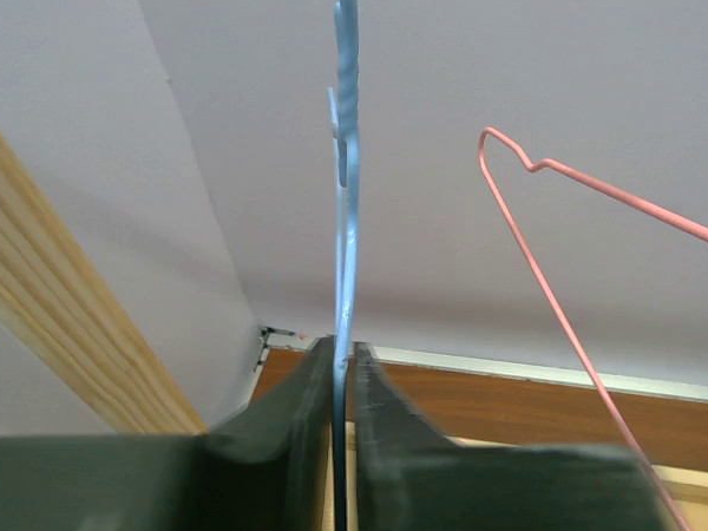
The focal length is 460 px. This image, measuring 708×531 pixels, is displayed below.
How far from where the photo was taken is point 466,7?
0.362m

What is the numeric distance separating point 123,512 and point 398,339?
0.653m

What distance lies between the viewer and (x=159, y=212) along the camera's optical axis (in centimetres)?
47.5

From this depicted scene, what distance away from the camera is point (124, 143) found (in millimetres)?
414

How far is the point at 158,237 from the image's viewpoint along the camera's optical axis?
0.476m

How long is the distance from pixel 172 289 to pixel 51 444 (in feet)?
1.655

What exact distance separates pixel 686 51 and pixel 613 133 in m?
0.078

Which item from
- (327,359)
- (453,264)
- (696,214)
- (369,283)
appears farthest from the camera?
(369,283)

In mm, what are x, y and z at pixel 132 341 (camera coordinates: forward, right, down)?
(287, -137, 47)

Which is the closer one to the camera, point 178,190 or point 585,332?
point 178,190

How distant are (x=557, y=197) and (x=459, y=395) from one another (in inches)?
11.67

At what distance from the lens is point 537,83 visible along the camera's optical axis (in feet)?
1.278

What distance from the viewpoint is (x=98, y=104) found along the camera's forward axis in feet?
1.252

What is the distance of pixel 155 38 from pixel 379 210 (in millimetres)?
276

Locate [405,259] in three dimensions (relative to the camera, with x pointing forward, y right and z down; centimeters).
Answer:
(56.9, 6.4, -0.8)

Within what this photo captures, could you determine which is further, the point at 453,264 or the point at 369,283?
the point at 369,283

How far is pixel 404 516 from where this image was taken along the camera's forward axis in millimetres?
30

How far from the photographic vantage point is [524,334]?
2.022 ft

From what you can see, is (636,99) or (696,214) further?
(696,214)

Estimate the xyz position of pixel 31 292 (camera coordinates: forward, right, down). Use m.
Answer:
(0.215, -0.149, 0.012)

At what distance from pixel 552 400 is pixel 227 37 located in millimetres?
569

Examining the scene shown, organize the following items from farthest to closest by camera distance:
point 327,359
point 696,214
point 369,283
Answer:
point 369,283 → point 696,214 → point 327,359

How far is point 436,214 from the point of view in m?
0.511
